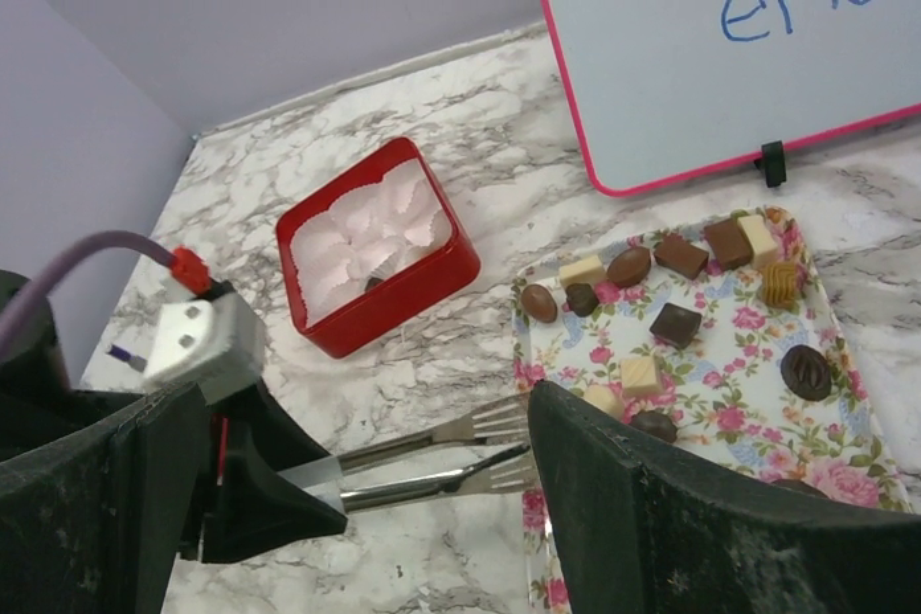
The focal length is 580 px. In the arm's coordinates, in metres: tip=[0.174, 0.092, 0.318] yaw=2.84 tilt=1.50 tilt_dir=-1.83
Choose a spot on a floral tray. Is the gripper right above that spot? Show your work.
Floral tray: at (772, 436)
Spot straight below the gripper: (615, 587)
Gap right in the image ≈ 0.115 m
Gap up in the image ≈ 0.077 m
Image right, in the arm's axes = (cos(yaw), sin(yaw)) = (cos(2.84), sin(2.84)) = (-0.955, 0.297)
Image up, in the arm's axes = (-sin(yaw), cos(yaw)) = (-0.297, -0.955)
Move = gap right × image right + gap up × image up = 0.115 × (-0.955, 0.297) + 0.077 × (-0.297, -0.955) = (-0.133, -0.039) m
Target = tip + move = (0.174, 0.092) + (-0.133, -0.039) = (0.041, 0.053) m
Length of the move = √((-0.133)² + (-0.039)²) = 0.139 m
Lined up (within 0.02 m)? 0.139 ≥ 0.02, so no
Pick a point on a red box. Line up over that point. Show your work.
Red box: at (445, 270)
Spot straight below the gripper: (615, 587)
Gap right in the image ≈ -0.081 m
Gap up in the image ≈ 0.272 m
Image right, in the arm's axes = (cos(yaw), sin(yaw)) = (cos(2.84), sin(2.84)) = (-0.955, 0.297)
Image up, in the arm's axes = (-sin(yaw), cos(yaw)) = (-0.297, -0.955)
Move = gap right × image right + gap up × image up = -0.081 × (-0.955, 0.297) + 0.272 × (-0.297, -0.955) = (-0.003, -0.284) m
Target = tip + move = (0.174, 0.092) + (-0.003, -0.284) = (0.171, -0.192) m
Length of the move = √((-0.003)² + (-0.284)²) = 0.284 m
Lined up already (within 0.02 m)? 0.284 ≥ 0.02, so no
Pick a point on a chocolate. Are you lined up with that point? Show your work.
Chocolate: at (807, 377)
Spot straight below the gripper: (615, 587)
Gap right in the image ≈ 0.147 m
Gap up in the image ≈ 0.107 m
Image right, in the arm's axes = (cos(yaw), sin(yaw)) = (cos(2.84), sin(2.84)) = (-0.955, 0.297)
Image up, in the arm's axes = (-sin(yaw), cos(yaw)) = (-0.297, -0.955)
Move = gap right × image right + gap up × image up = 0.147 × (-0.955, 0.297) + 0.107 × (-0.297, -0.955) = (-0.172, -0.059) m
Target = tip + move = (0.174, 0.092) + (-0.172, -0.059) = (0.002, 0.033) m
Length of the move = √((-0.172)² + (-0.059)²) = 0.182 m
Lined up (within 0.02 m)? 0.182 ≥ 0.02, so no
